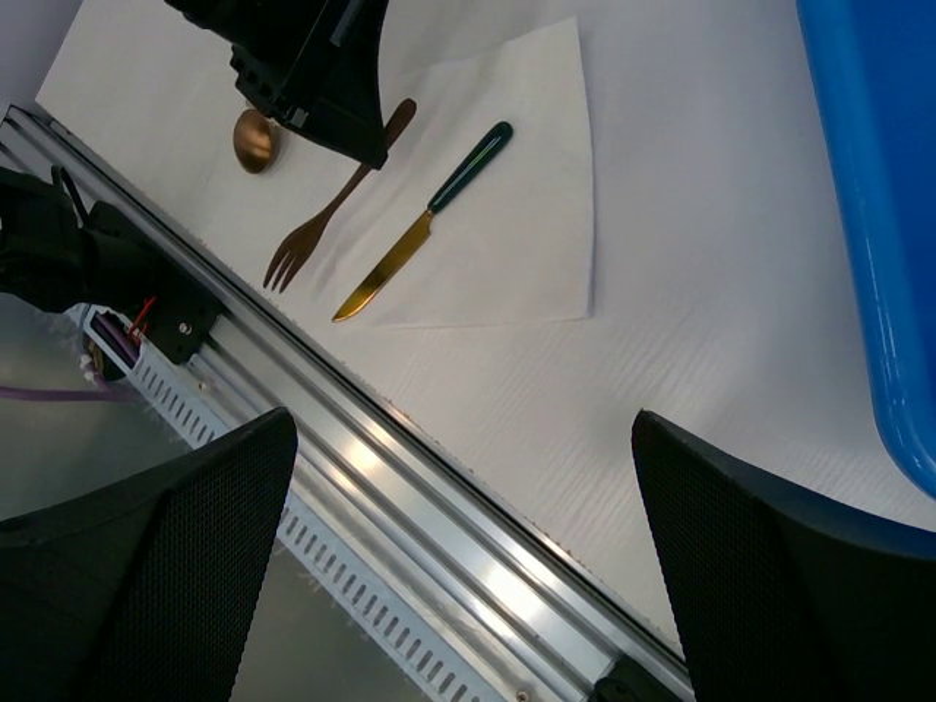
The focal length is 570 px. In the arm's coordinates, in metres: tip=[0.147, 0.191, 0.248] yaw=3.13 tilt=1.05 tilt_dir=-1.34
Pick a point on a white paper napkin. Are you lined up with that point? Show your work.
White paper napkin: pixel (505, 259)
Where the gripper would land if lowered straight down: (608, 421)
Error right in the image ≈ -0.068 m
Error up in the image ≈ 0.110 m
Image right, in the arm's axes = (cos(yaw), sin(yaw)) = (cos(3.13), sin(3.13)) = (-1.000, 0.012)
Image up, in the arm's axes = (-sin(yaw), cos(yaw)) = (-0.012, -1.000)
Move = error right × image right + error up × image up = -0.068 × (-1.000, 0.012) + 0.110 × (-0.012, -1.000) = (0.067, -0.111) m
Target = tip + move = (0.147, 0.191) + (0.067, -0.111) = (0.214, 0.080) m
Distance to move = √(0.067² + (-0.111)²) = 0.130 m
Lined up (within 0.02 m)? 0.130 ≥ 0.02, so no
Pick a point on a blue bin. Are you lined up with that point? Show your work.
Blue bin: pixel (859, 76)
Where the gripper would land if lowered straight down: (608, 421)
Error right in the image ≈ 0.118 m
Error up in the image ≈ 0.131 m
Image right, in the arm's axes = (cos(yaw), sin(yaw)) = (cos(3.13), sin(3.13)) = (-1.000, 0.012)
Image up, in the arm's axes = (-sin(yaw), cos(yaw)) = (-0.012, -1.000)
Move = error right × image right + error up × image up = 0.118 × (-1.000, 0.012) + 0.131 × (-0.012, -1.000) = (-0.120, -0.130) m
Target = tip + move = (0.147, 0.191) + (-0.120, -0.130) = (0.027, 0.061) m
Distance to move = √((-0.120)² + (-0.130)²) = 0.177 m
Lined up (within 0.02 m)? 0.177 ≥ 0.02, so no
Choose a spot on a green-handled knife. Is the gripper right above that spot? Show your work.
Green-handled knife: pixel (492, 145)
Where the gripper would land if lowered straight down: (608, 421)
Error right in the image ≈ -0.074 m
Error up in the image ≈ 0.191 m
Image right, in the arm's axes = (cos(yaw), sin(yaw)) = (cos(3.13), sin(3.13)) = (-1.000, 0.012)
Image up, in the arm's axes = (-sin(yaw), cos(yaw)) = (-0.012, -1.000)
Move = error right × image right + error up × image up = -0.074 × (-1.000, 0.012) + 0.191 × (-0.012, -1.000) = (0.072, -0.192) m
Target = tip + move = (0.147, 0.191) + (0.072, -0.192) = (0.219, -0.001) m
Distance to move = √(0.072² + (-0.192)²) = 0.205 m
Lined up (within 0.02 m)? 0.205 ≥ 0.02, so no
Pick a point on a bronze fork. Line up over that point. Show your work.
Bronze fork: pixel (297, 247)
Where the gripper would land if lowered straight down: (608, 421)
Error right in the image ≈ -0.245 m
Error up in the image ≈ 0.137 m
Image right, in the arm's axes = (cos(yaw), sin(yaw)) = (cos(3.13), sin(3.13)) = (-1.000, 0.012)
Image up, in the arm's axes = (-sin(yaw), cos(yaw)) = (-0.012, -1.000)
Move = error right × image right + error up × image up = -0.245 × (-1.000, 0.012) + 0.137 × (-0.012, -1.000) = (0.243, -0.140) m
Target = tip + move = (0.147, 0.191) + (0.243, -0.140) = (0.390, 0.051) m
Distance to move = √(0.243² + (-0.140)²) = 0.280 m
Lined up before moving (within 0.02 m)? 0.280 ≥ 0.02, so no
